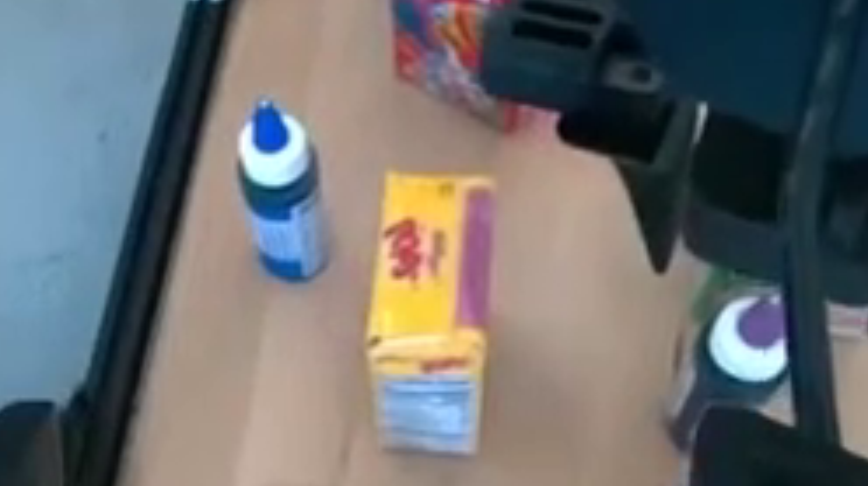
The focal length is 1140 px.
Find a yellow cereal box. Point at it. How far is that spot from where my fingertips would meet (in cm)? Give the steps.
Where the fingertips would meet: pixel (392, 455), depth ~ 10.9 cm
Yellow cereal box: pixel (421, 326), depth ~ 38.6 cm
Forward = object depth - fingertip depth = 38.6 - 10.9 = 27.7 cm
Right of the fingertips ~ 3.7 cm
Down from the fingertips ~ 0.3 cm
Total distance = sqrt(forward**2 + right**2 + down**2) = sqrt(27.7**2 + 3.7**2 + 0.3**2) = 27.9 cm
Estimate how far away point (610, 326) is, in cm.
50.9
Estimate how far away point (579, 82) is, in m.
0.301
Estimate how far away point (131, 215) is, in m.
0.567
